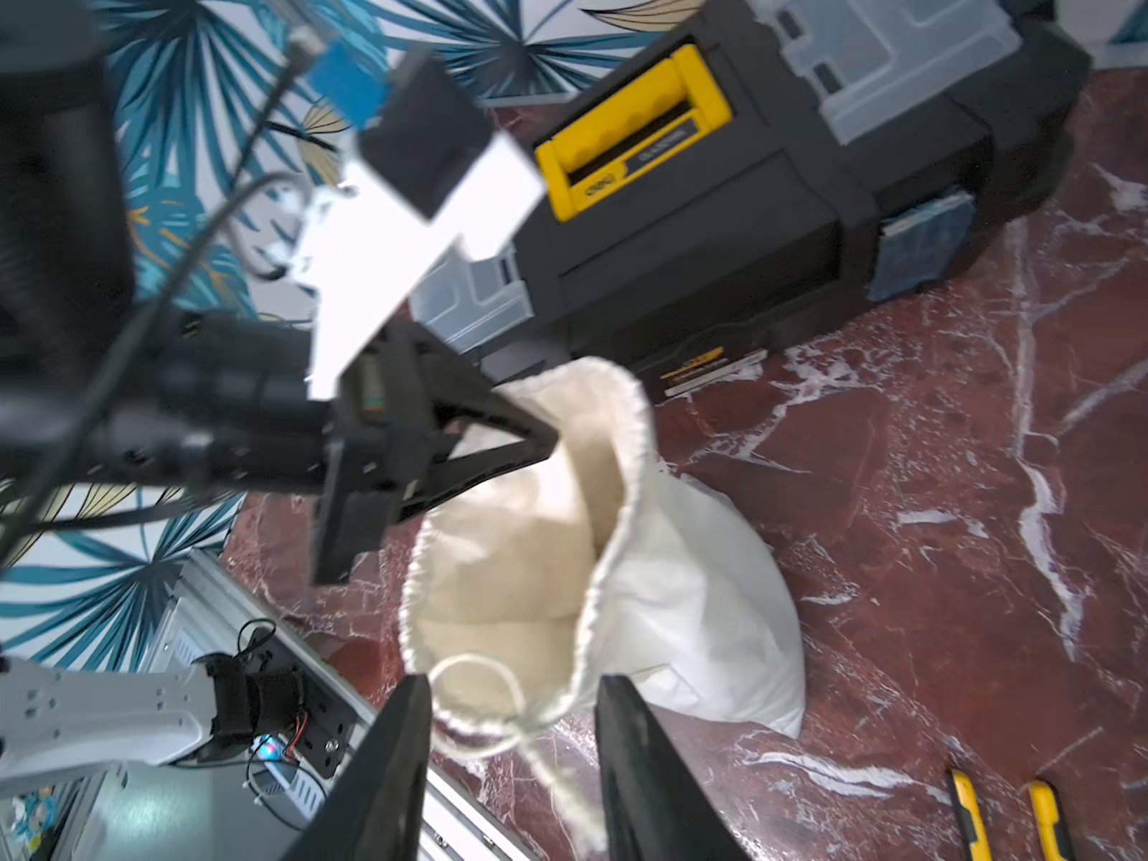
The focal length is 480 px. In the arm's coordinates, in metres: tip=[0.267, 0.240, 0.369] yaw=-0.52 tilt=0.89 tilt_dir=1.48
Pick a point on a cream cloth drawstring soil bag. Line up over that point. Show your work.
Cream cloth drawstring soil bag: pixel (630, 560)
Going straight down, the gripper lands at: (654, 645)
Gap right in the image ≈ 0.002 m
Gap up in the image ≈ 0.030 m
Image right, in the arm's axes = (cos(yaw), sin(yaw)) = (cos(-0.52), sin(-0.52)) = (0.868, -0.497)
Image up, in the arm's axes = (-sin(yaw), cos(yaw)) = (0.497, 0.868)
Move = gap right · image right + gap up · image up = 0.002 · (0.868, -0.497) + 0.030 · (0.497, 0.868) = (0.017, 0.025) m
Goal = tip + move = (0.267, 0.240) + (0.017, 0.025) = (0.284, 0.265) m
Length of the move = √(0.017² + 0.025²) = 0.030 m
Lined up to begin with (within 0.02 m)? 0.030 ≥ 0.02, so no
